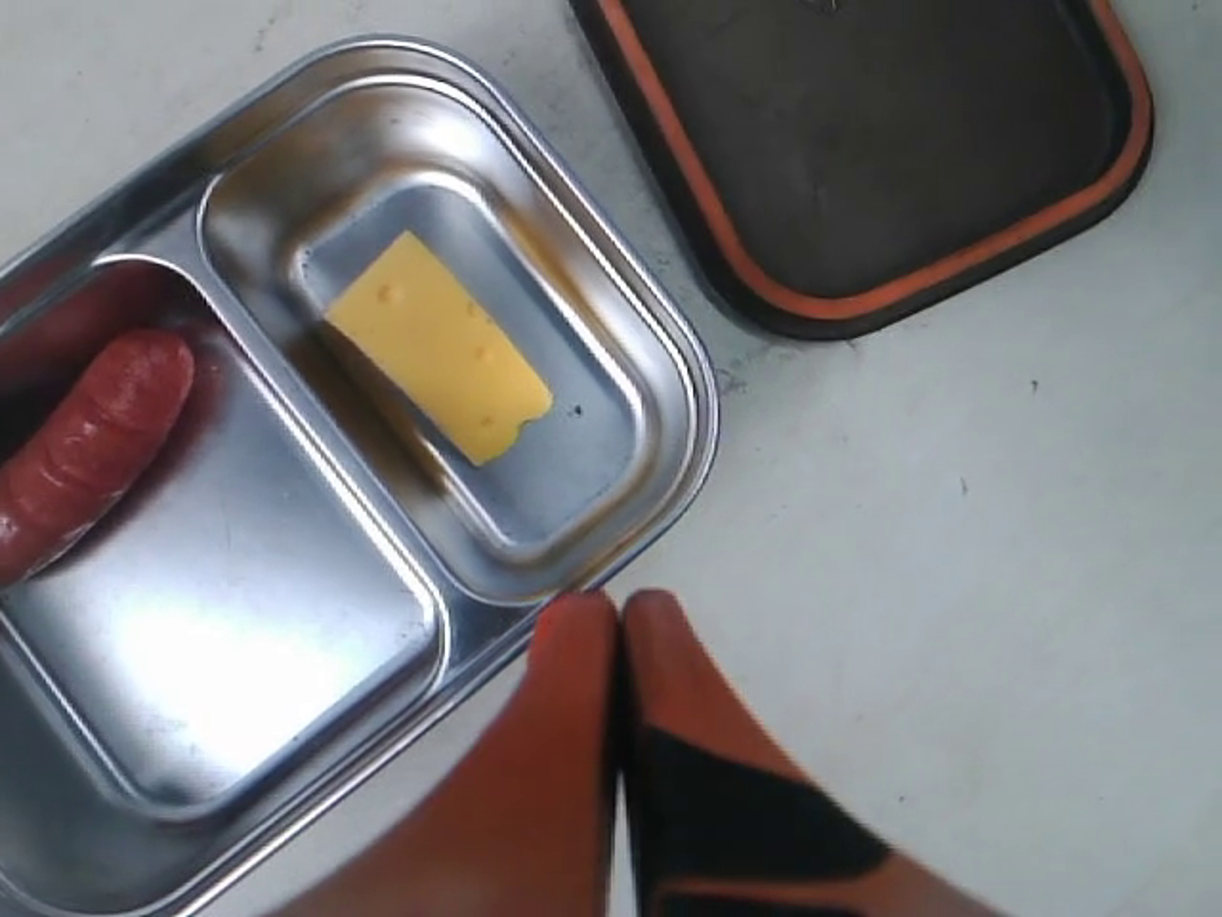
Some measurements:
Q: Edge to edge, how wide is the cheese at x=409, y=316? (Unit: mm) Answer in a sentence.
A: Side to side, the width of the cheese at x=409, y=316 is about 32 mm.
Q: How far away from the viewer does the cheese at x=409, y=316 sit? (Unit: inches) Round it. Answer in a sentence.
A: The cheese at x=409, y=316 has a depth from the camera of 10 in.
